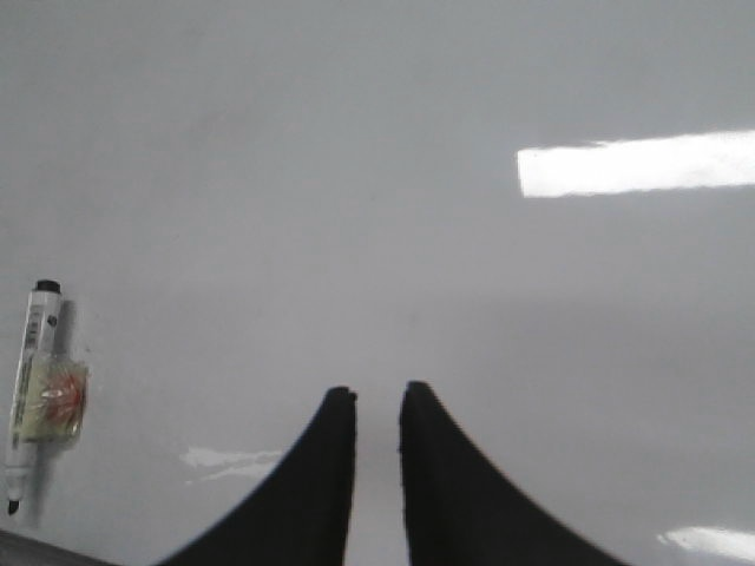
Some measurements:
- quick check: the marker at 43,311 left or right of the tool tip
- Should be left.
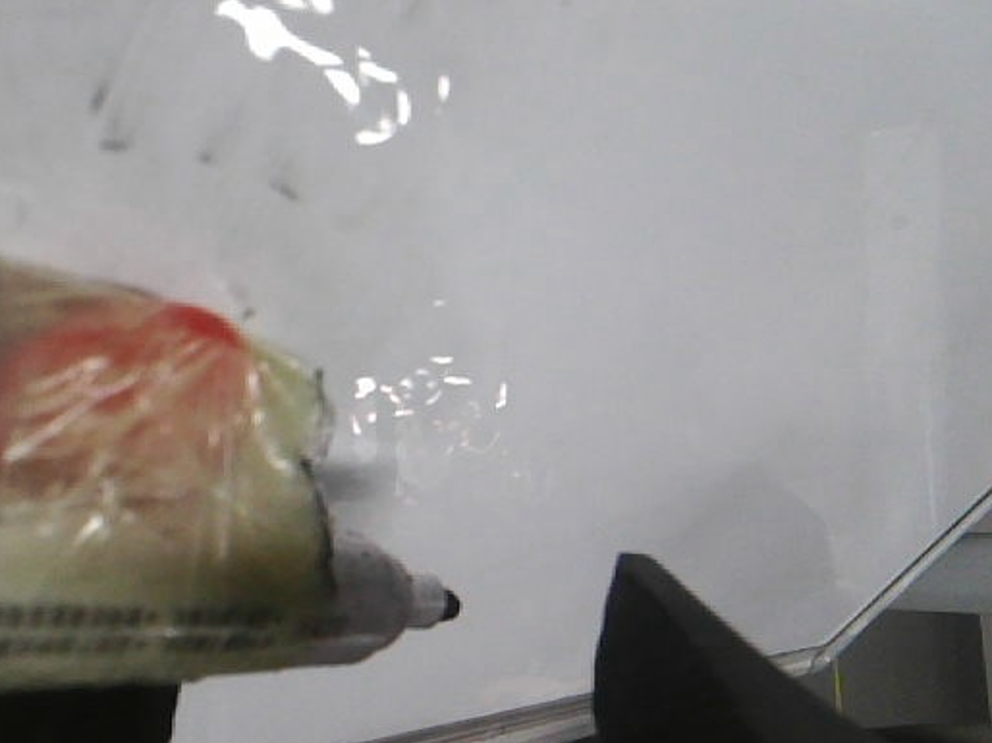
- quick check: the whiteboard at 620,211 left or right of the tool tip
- Should be right.
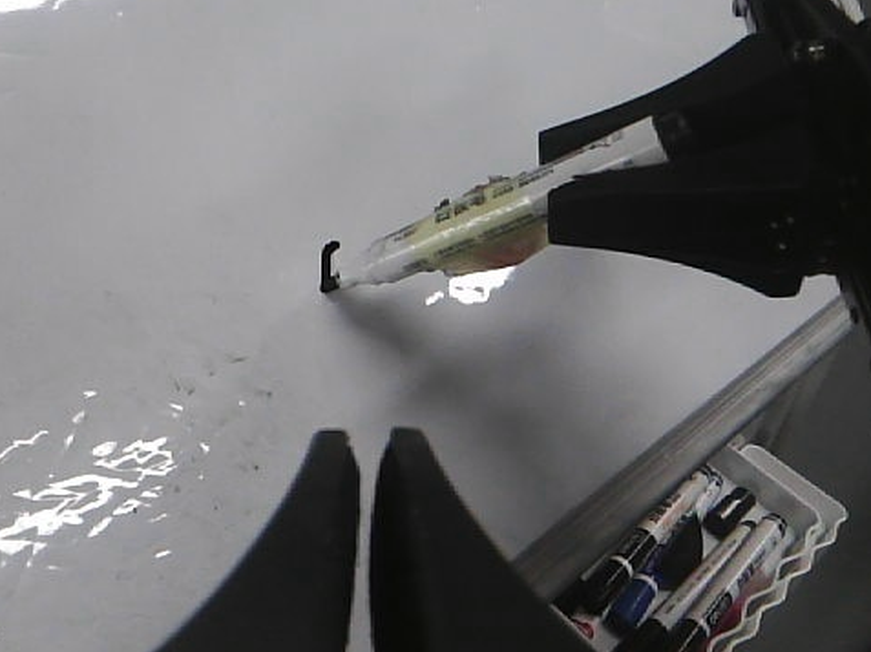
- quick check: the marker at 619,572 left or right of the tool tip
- Should be right.
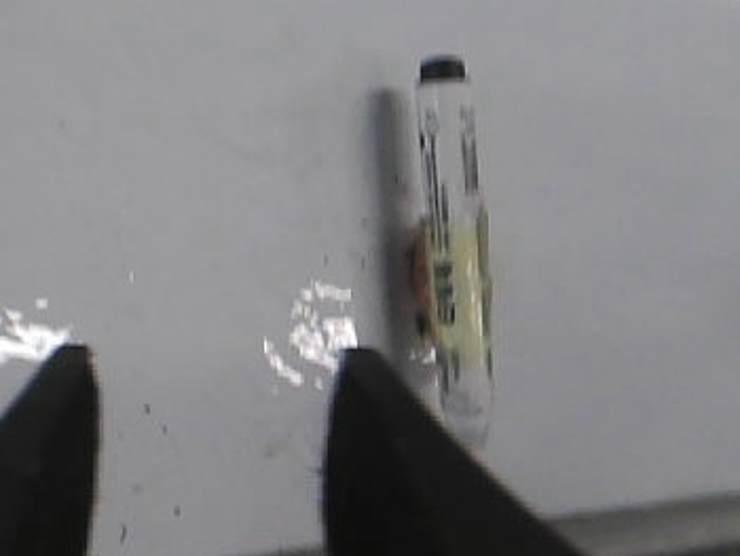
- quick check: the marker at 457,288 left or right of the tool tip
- Should be right.
